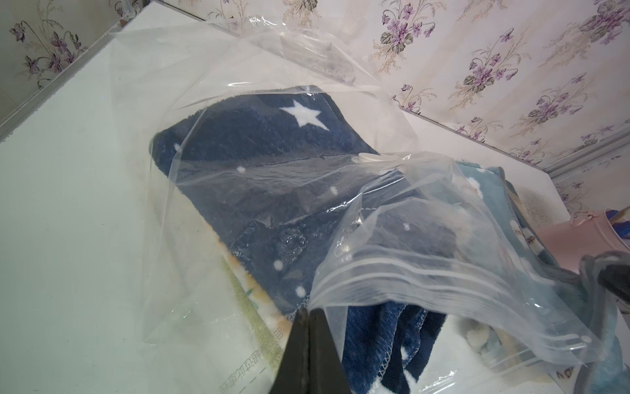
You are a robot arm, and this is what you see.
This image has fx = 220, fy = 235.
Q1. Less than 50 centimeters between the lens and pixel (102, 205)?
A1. yes

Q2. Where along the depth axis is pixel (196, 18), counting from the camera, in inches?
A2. 18.3 inches

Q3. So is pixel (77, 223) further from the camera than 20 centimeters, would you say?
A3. yes

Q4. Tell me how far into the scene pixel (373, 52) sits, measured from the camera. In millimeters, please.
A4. 499 millimeters

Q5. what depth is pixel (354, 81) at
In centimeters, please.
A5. 53.4 centimeters

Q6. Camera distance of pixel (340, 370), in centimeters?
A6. 6.3 centimeters

